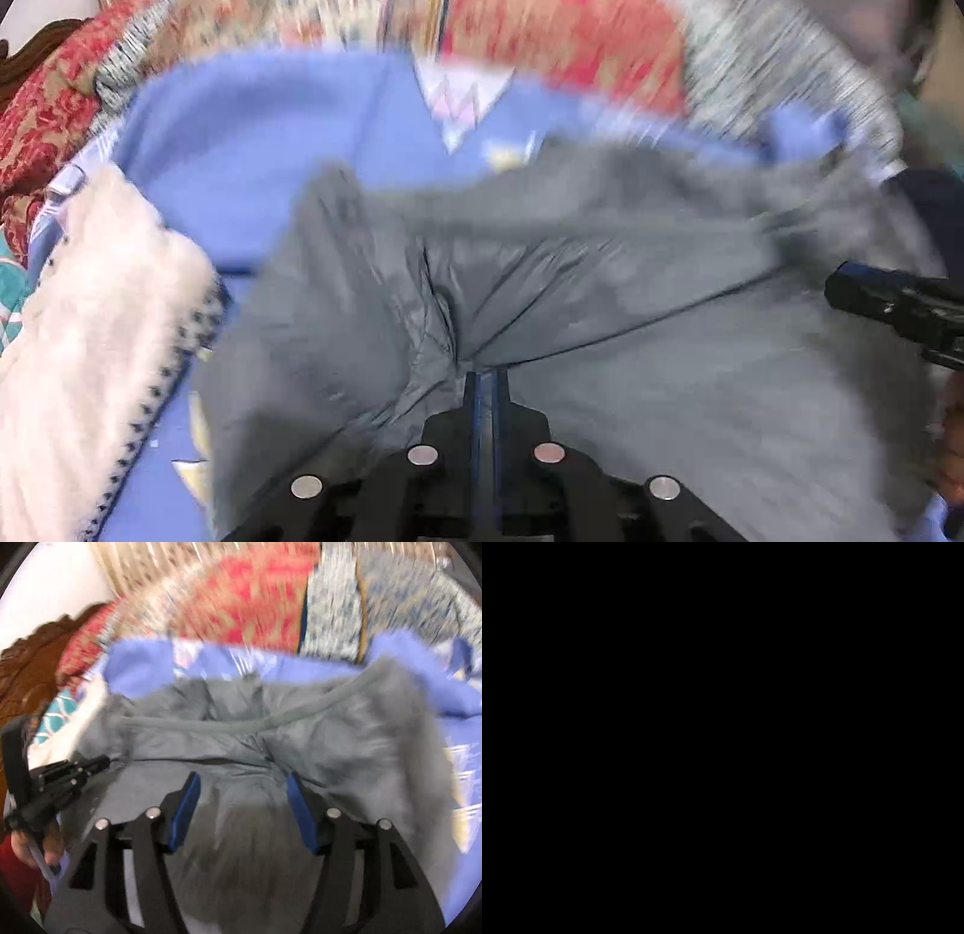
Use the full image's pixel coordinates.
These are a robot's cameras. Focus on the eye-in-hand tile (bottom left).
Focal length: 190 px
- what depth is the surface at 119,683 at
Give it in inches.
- 15.2 in.
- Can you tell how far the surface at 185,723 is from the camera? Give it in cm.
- 18.5 cm.
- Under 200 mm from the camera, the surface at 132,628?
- No.
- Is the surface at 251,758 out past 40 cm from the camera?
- No.
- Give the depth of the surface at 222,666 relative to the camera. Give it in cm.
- 27.8 cm.
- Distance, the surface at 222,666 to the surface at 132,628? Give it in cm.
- 34.4 cm.
